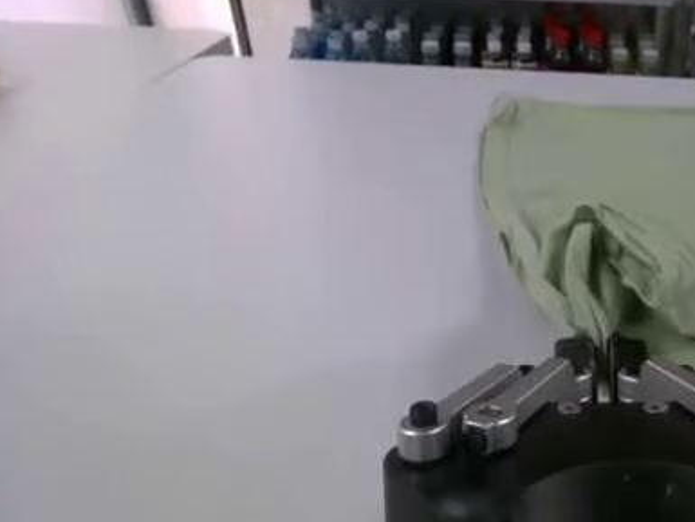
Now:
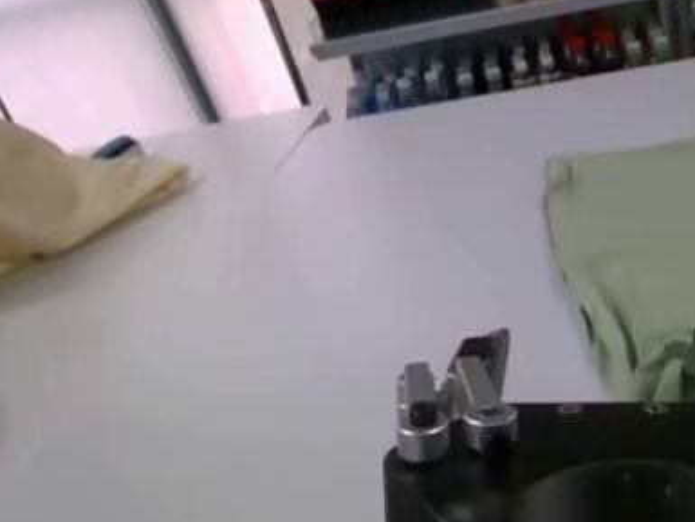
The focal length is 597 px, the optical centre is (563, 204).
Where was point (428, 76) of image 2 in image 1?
[390, 34]
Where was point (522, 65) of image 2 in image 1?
[496, 46]
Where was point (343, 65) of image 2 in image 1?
[299, 1]
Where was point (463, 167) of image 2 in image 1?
[363, 151]
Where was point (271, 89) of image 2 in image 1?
[220, 11]
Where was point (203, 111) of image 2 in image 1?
[137, 18]
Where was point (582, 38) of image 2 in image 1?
[567, 32]
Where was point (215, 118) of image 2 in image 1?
[147, 26]
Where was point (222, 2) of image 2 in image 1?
out of view
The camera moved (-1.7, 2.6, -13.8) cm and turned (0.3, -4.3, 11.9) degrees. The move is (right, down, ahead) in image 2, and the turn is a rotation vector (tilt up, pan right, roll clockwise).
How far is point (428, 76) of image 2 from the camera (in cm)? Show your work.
In image 1: (390, 34)
Lens distortion: small
With the camera's turn undone = (390, 34) rotated by (-0.3, 4.3, -11.9) degrees = (407, 75)
Parallax in x = 407 − 428 = -21 px
Pixels from centre = 407 − 563 = -156 px
Depth = (focal length × move right − pixels from centre × move ahead) / parallax = (597 × (-1.7) − (-156) × (-13.8)) / (-21) = (-1014.9 − 2152.8) / (-21) = -3167.7 / (-21) = 150.8 cm
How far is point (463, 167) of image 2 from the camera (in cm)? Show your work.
In image 1: (363, 151)
Lens distortion: small
With the camera's turn undone = (363, 151) rotated by (-0.3, 4.3, -11.9) degrees = (405, 192)
Parallax in x = 405 − 463 = -58 px
Pixels from centre = 405 − 563 = -158 px
Depth = (focal length × move right − pixels from centre × move ahead) / parallax = (597 × (-1.7) − (-158) × (-13.8)) / (-58) = (-1014.9 − 2180.4) / (-58) = -3195.3 / (-58) = 55.1 cm
